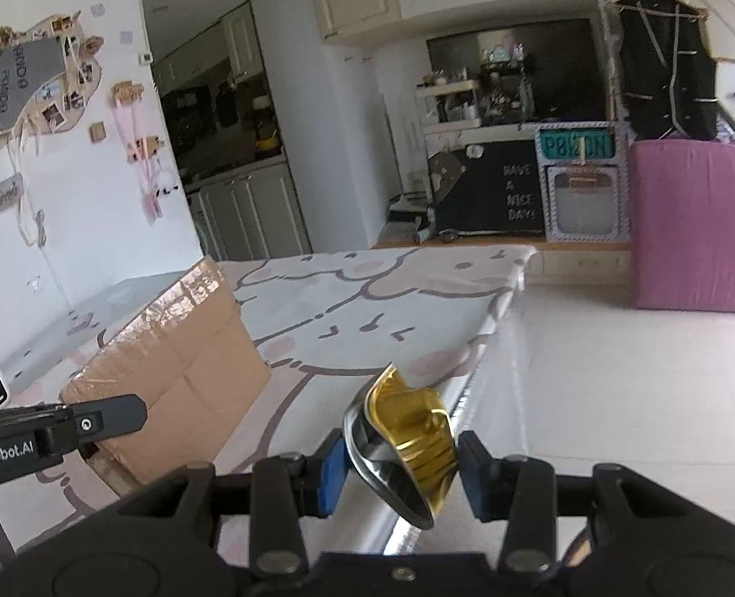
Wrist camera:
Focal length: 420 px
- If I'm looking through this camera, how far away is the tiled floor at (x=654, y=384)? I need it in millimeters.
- 1242 mm
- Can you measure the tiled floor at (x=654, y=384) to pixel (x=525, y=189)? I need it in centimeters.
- 116.7 cm
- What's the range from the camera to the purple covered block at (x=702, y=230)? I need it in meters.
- 1.380 m
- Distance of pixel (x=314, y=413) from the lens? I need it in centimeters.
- 37.4 cm
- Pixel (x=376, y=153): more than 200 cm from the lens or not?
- yes
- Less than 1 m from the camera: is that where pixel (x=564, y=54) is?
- no
